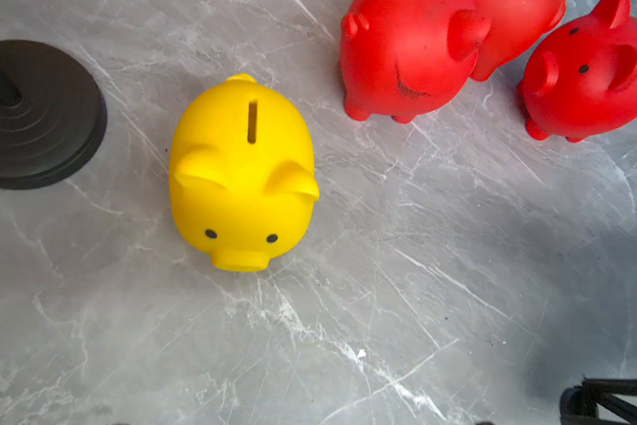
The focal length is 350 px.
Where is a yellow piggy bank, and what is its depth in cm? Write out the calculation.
Location: (243, 175)
Opposite edges: (169, 184), (314, 163)
Size in the image = sqrt((314 - 169)^2 + (184 - 163)^2) = 147 px
Actual size: about 8.7 cm
Distance = focal length * actual size / size in the image = 350 * 8.7 / 147 = 20.7 cm
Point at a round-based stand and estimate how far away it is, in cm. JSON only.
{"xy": [19, 115], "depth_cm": 25.5}
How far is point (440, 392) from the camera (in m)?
0.292
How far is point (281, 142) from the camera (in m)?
0.208
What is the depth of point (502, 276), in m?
0.332
